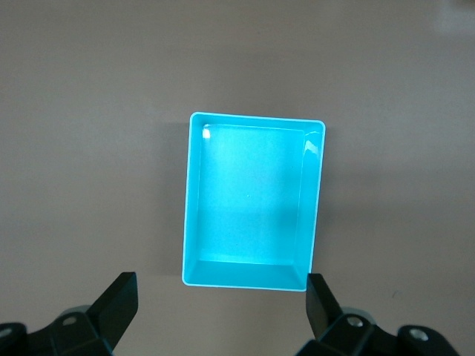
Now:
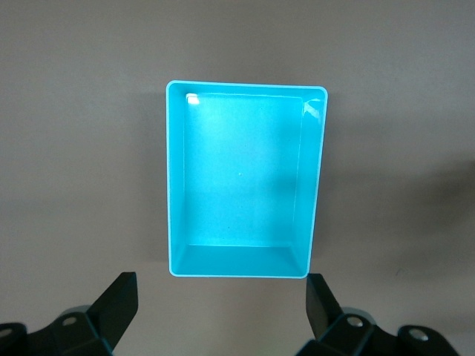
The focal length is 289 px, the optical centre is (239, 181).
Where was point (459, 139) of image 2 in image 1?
[443, 171]
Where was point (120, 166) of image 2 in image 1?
[142, 185]
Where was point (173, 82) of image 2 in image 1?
[196, 113]
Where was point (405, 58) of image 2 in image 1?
[392, 100]
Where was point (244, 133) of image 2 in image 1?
[253, 159]
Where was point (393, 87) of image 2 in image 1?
[383, 124]
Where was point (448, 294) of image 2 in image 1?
[444, 319]
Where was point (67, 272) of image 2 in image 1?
[85, 283]
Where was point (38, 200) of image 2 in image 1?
[67, 213]
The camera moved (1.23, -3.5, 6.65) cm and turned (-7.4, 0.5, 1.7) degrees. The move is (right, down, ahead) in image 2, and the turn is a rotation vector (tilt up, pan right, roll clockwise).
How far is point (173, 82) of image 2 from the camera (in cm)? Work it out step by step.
Match in image 1: (196, 113)
Lens distortion: small
Without the rotation = (196, 113) rotated by (7.4, -0.5, -1.7) degrees = (189, 73)
Shift in x = 189 - 173 = 16 px
Pixels from centre = 189 - 239 = -50 px
Depth = (focal length · move right - pixels from centre · move ahead) / shift = (289 · 1.23 - (-50) · 6.65) / 16 = (355.47 - (-332.5)) / 16 = 687.97 / 16 = 43.0 cm
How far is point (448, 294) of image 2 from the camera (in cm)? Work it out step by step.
Match in image 1: (444, 319)
Lens distortion: small
Without the rotation = (444, 319) rotated by (7.4, -0.5, -1.7) degrees = (434, 269)
Shift in y = 269 - 294 = -25 px
Pixels from centre = 269 - 181 = 88 px
Depth = (focal length · move down - pixels from centre · move ahead) / shift = (289 · (-3.5) - 88 · 6.65) / (-25) = (-1011.5 - 585.2) / (-25) = -1596.7 / (-25) = 63.9 cm
